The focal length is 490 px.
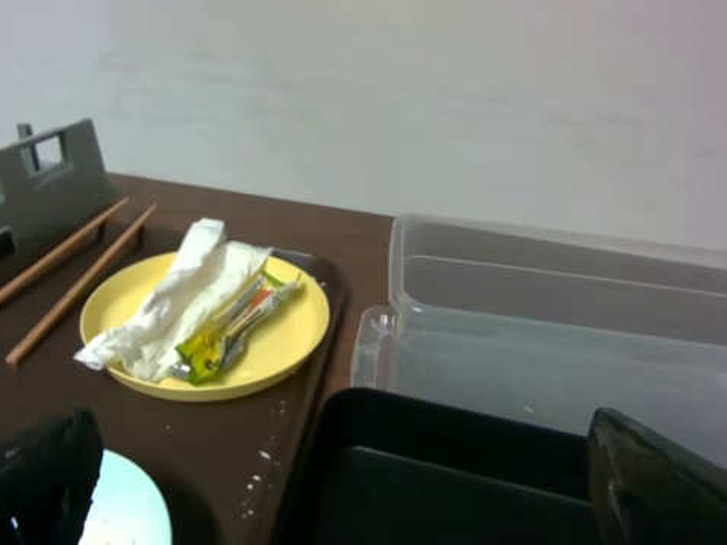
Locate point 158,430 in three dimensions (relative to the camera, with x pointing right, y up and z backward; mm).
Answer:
(-125, -96, -291)

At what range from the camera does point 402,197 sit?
59.9 cm

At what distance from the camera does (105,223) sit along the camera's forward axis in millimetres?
495

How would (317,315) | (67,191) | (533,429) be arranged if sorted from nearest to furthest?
(533,429) → (317,315) → (67,191)

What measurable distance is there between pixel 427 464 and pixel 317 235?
307 millimetres

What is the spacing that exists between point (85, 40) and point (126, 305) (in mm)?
381

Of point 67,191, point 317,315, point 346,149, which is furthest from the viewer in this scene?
point 346,149

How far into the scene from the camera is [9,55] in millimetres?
588

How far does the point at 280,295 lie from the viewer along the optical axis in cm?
39.9

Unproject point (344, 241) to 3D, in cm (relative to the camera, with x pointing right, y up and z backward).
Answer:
(-2.1, 3.4, -54.2)

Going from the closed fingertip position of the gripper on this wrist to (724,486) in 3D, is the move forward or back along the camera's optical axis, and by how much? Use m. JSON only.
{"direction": "back", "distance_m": 0.027}

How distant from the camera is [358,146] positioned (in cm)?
57.9

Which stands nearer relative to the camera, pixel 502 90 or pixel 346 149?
pixel 502 90

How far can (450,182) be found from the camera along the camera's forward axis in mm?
582

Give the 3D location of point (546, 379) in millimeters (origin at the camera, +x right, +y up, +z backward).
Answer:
(130, -76, -358)

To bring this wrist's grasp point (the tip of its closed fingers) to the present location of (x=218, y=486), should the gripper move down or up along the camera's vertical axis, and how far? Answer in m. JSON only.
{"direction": "down", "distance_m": 0.083}

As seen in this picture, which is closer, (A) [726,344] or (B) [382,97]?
(A) [726,344]

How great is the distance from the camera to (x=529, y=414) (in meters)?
0.329

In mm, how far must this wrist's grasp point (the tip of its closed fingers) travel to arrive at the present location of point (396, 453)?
220

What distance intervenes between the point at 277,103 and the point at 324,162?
0.286 feet

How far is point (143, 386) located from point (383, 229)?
342 millimetres

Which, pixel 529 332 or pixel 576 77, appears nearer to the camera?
pixel 529 332

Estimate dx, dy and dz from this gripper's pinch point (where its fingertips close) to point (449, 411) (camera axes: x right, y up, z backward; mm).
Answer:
(53, -43, -183)

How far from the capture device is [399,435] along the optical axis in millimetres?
292

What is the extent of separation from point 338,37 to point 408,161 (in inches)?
6.13

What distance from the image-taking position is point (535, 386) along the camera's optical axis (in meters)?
0.351

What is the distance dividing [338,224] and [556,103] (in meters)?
0.267
